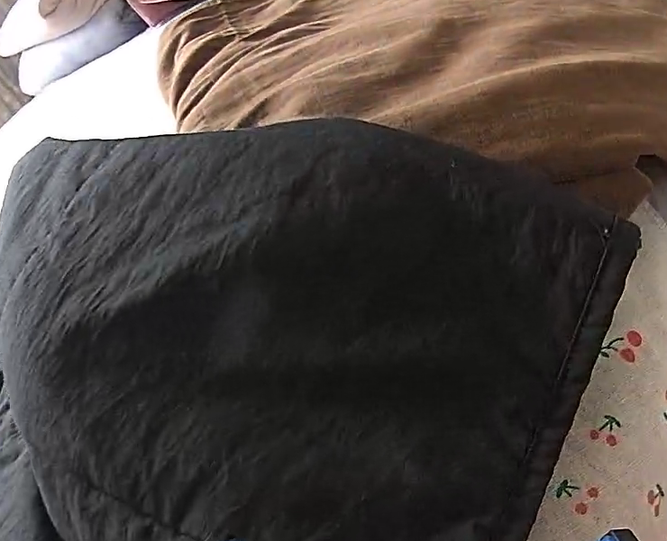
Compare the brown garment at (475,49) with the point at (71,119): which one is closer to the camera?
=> The brown garment at (475,49).
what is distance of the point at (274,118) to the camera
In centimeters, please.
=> About 29.6 cm.
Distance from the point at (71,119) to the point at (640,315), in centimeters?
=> About 100.8 cm.
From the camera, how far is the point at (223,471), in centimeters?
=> About 16.0 cm.
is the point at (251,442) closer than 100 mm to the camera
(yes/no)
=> No.
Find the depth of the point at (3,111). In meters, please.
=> About 2.175 m.
